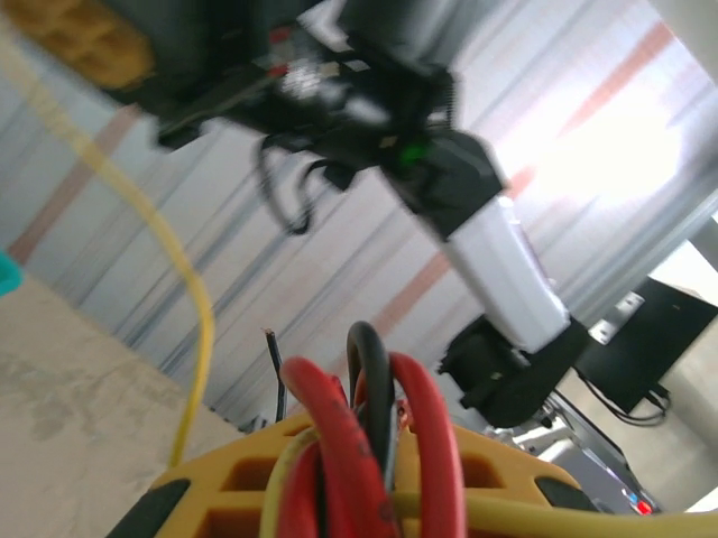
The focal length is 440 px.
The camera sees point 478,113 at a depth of 697 millimeters.
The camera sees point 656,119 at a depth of 716 millimeters.
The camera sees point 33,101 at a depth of 646 millimeters.
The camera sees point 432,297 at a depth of 761 millimeters.
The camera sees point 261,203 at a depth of 705 millimeters.
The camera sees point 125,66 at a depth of 157 millimeters.
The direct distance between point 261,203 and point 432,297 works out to 329 millimeters.
